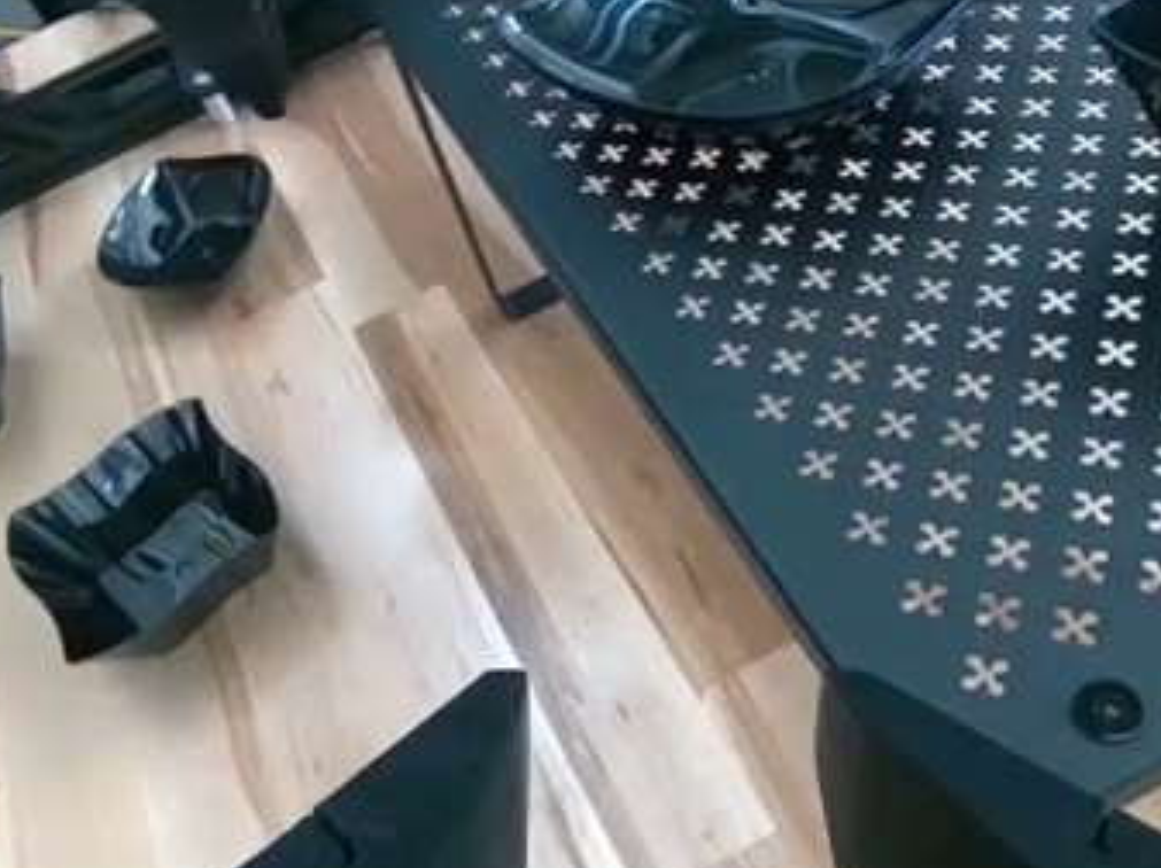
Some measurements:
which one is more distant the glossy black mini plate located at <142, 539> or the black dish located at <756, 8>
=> glossy black mini plate
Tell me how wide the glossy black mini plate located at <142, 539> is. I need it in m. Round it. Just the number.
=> 0.09
